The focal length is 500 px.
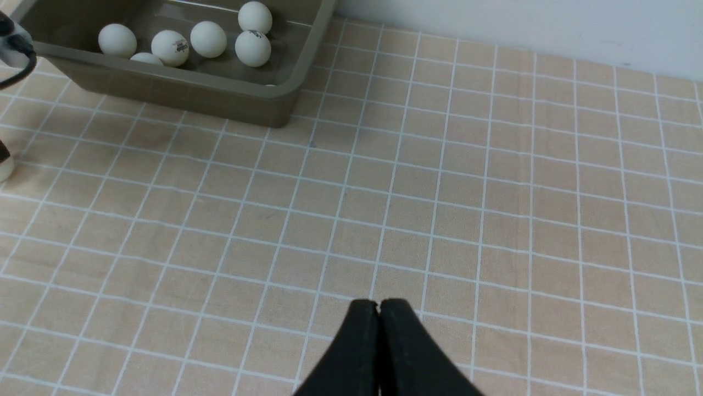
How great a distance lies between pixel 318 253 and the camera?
47.7cm

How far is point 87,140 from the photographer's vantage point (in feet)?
1.75

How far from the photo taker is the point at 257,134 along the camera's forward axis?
0.54 metres

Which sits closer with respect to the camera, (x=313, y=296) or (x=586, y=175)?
(x=313, y=296)

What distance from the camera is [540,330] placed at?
0.45m

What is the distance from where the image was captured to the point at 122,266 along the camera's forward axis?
0.46 m

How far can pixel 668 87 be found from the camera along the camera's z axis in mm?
601

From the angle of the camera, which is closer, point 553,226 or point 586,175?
point 553,226

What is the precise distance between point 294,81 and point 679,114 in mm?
447

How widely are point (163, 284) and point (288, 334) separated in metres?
0.12

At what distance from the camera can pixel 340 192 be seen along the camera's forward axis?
0.51m

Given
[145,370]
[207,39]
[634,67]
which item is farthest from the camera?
[634,67]

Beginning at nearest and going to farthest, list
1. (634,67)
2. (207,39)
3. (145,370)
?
(145,370) → (207,39) → (634,67)

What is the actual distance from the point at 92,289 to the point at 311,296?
0.646ft

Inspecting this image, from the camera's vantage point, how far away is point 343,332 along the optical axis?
0.321 ft

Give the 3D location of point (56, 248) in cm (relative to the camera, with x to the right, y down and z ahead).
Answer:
(-28.7, 3.9, 47.1)

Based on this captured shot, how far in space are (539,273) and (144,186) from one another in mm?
399

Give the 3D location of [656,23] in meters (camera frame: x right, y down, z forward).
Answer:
(0.329, -0.205, 0.560)

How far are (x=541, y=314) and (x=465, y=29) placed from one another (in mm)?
361

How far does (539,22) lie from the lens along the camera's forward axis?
59.1 centimetres

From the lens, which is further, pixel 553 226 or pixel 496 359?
pixel 553 226

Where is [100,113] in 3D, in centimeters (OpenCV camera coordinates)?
(-28.8, -10.3, 55.1)

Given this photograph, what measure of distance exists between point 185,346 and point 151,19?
1.373ft
